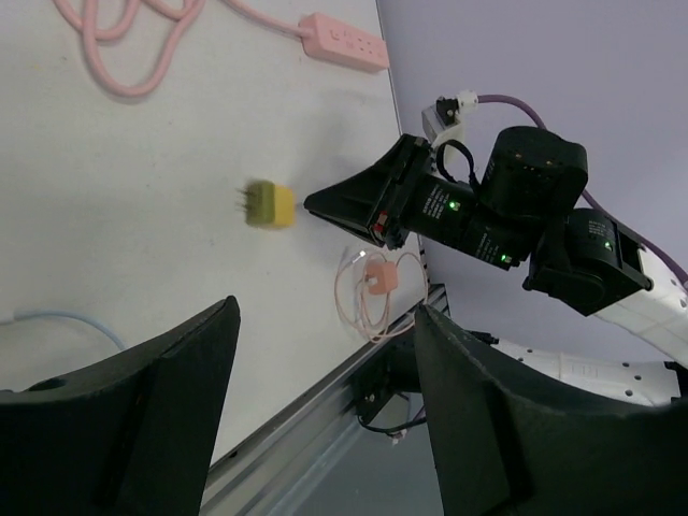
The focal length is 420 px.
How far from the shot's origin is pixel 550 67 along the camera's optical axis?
677 millimetres

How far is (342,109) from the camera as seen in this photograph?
1.911ft

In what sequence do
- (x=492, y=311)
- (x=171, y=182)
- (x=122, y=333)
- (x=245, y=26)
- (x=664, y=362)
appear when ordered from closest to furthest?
(x=122, y=333) → (x=171, y=182) → (x=245, y=26) → (x=664, y=362) → (x=492, y=311)

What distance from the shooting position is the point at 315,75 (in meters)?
0.534

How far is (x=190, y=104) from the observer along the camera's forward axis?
363mm

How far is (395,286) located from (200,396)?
51.6 cm

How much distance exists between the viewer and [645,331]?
36.9cm

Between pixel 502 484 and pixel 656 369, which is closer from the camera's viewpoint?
pixel 502 484

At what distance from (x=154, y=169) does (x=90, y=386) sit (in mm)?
290

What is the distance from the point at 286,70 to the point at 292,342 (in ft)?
1.013

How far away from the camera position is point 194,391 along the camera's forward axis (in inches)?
4.19

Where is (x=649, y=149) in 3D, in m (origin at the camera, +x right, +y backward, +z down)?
(0.469, -0.635, -0.169)

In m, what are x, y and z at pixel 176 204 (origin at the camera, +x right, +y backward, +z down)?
(-0.135, -0.343, -0.046)

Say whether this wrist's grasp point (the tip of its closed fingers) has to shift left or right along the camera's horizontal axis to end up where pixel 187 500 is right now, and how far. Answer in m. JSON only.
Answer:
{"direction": "left", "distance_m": 0.033}

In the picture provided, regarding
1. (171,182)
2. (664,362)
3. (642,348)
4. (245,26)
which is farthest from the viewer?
(642,348)

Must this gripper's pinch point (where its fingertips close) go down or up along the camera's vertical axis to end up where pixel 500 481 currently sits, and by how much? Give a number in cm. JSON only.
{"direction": "down", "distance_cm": 1.8}

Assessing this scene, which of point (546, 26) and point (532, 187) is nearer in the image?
point (532, 187)

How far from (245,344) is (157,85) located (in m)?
0.235

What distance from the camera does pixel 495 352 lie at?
0.098m

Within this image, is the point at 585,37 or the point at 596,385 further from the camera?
the point at 585,37

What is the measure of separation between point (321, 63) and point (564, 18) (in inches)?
16.10

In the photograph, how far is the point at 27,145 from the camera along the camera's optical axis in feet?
0.838

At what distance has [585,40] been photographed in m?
0.646

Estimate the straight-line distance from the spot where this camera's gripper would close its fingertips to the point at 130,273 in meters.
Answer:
0.215

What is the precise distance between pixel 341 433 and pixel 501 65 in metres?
0.642

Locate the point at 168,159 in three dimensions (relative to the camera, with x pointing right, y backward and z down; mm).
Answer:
(-141, -340, -82)

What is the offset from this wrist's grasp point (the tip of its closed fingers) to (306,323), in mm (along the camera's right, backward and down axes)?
(-34, -325, 52)
